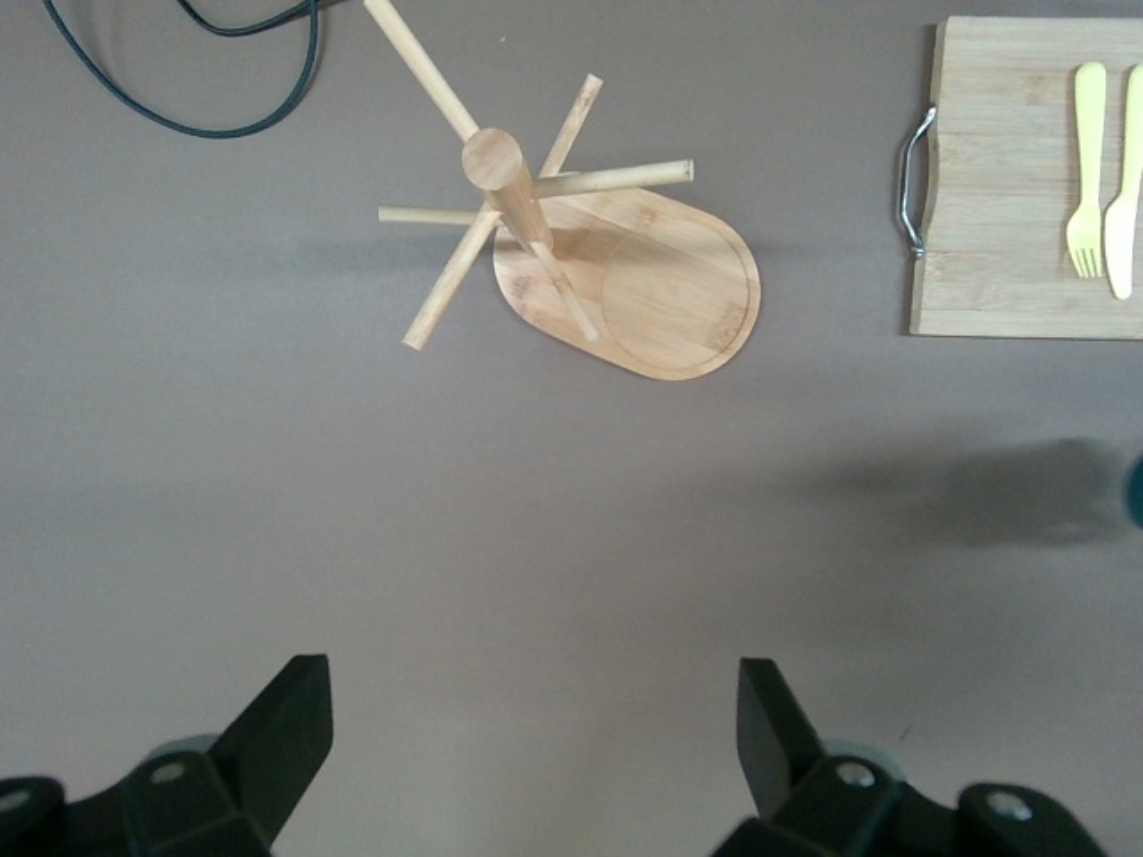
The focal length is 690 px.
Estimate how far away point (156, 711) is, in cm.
62.7
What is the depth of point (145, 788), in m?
0.10
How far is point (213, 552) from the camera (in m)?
0.60
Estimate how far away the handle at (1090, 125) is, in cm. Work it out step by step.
Actual size ≈ 10.0 cm
Opposite edges: (1090, 63), (1090, 200)
Apparent size = 200 - 63 = 137 px
Depth = focal length × actual size / apparent size = 690 × 10.0 / 137 = 50.4 cm
